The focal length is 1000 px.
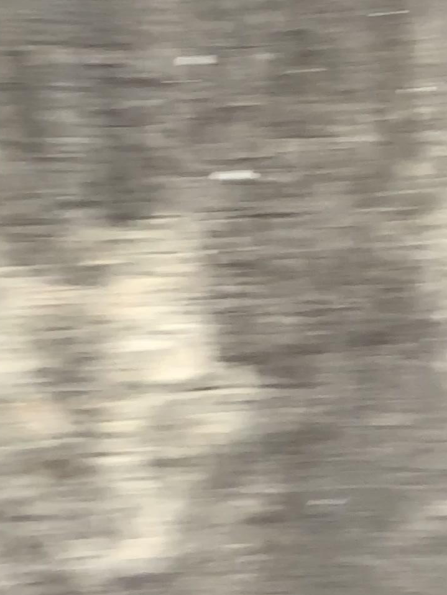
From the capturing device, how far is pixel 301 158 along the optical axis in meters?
2.30

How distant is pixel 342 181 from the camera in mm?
2331

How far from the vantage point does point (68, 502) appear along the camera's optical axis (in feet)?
6.73

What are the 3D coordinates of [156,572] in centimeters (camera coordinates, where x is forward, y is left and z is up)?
(210, 14, -58)

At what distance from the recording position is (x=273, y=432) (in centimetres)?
222

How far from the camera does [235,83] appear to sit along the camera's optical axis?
226 cm

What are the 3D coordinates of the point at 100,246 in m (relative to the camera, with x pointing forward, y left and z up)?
(2.13, 0.25, 0.10)

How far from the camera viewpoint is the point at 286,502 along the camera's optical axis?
2211 mm

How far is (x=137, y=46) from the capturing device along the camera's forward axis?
2196 mm

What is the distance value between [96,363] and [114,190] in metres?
0.36

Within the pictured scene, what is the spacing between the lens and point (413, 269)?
2.37 meters

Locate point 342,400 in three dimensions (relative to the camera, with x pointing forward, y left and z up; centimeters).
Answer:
(228, -27, -24)

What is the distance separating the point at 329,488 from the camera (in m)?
2.25
